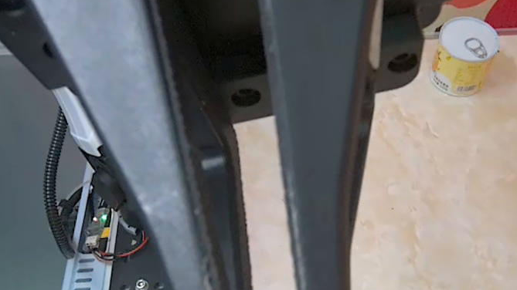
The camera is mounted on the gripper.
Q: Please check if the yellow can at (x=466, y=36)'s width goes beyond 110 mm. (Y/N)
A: N
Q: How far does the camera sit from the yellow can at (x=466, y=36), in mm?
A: 669 mm from the camera.
